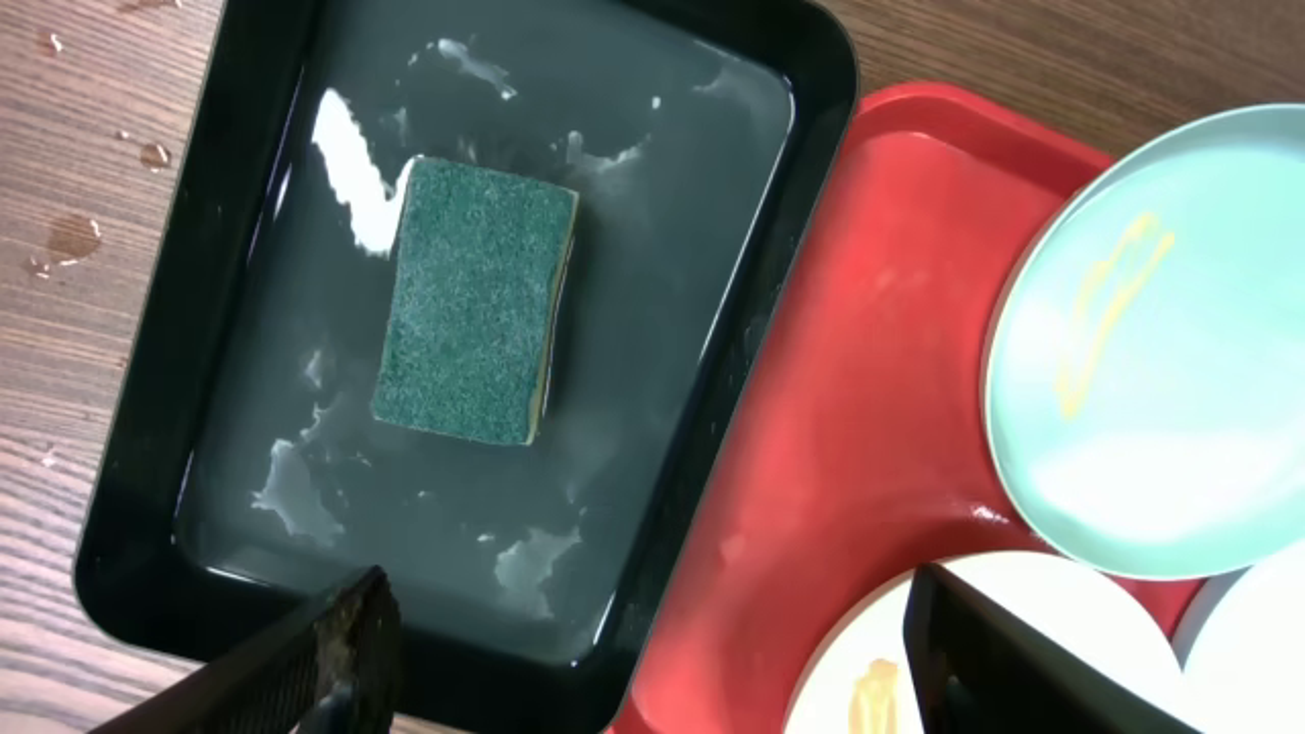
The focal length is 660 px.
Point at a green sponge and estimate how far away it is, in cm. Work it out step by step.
Location: (486, 221)
Opposite edges: (450, 434), (495, 171)
Size in pixels = √((495 − 450)² + (434 − 171)²) = 267 px
Physical size ≈ 8.9 cm
Distance from the camera = focal length × physical size ÷ size in pixels = 660 × 8.9 ÷ 267 = 22.0 cm
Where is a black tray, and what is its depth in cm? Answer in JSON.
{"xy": [667, 105], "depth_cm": 24.2}
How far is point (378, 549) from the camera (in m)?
0.257
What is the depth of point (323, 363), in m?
0.244
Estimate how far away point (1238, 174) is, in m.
0.249
